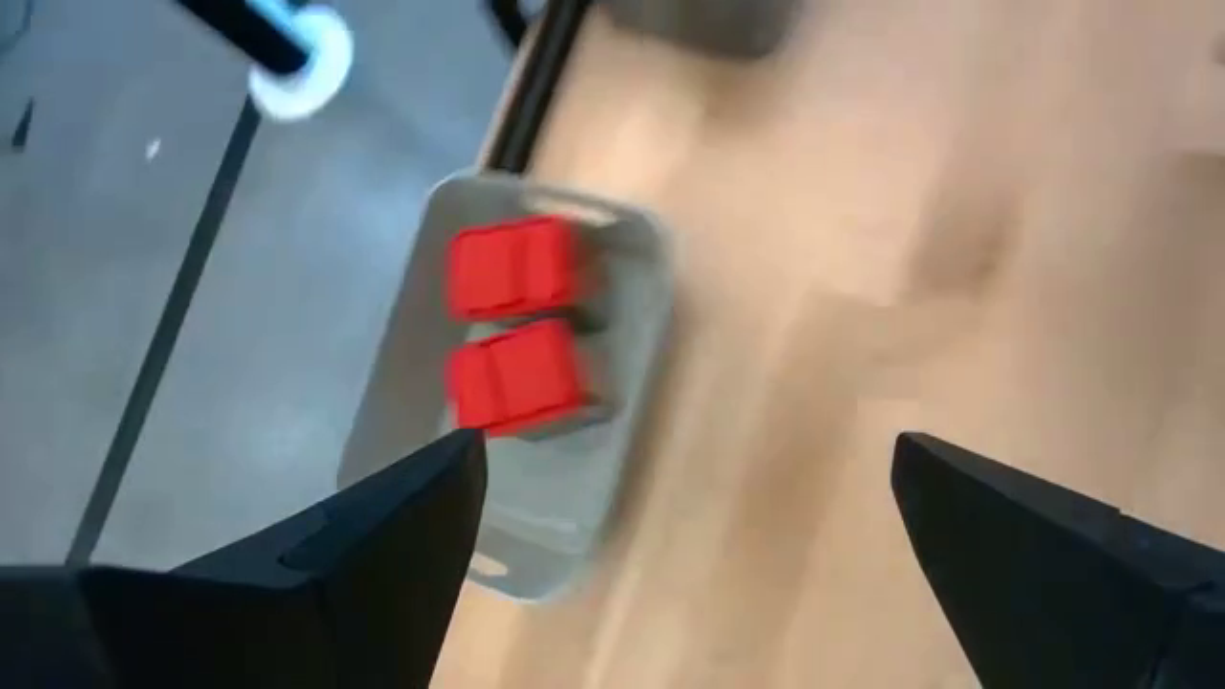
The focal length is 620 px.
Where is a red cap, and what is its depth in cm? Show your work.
Position in the image: (512, 278)
Edge pixels: (449, 276), (574, 259)
Size in the image = √((574 − 449)² + (276 − 259)²) = 126 px
Physical size ≈ 6.5 cm
Distance = focal length × physical size ÷ size in the image = 620 × 6.5 ÷ 126 = 32.0 cm
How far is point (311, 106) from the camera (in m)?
1.49
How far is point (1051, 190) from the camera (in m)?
0.33
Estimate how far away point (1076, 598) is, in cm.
6.7
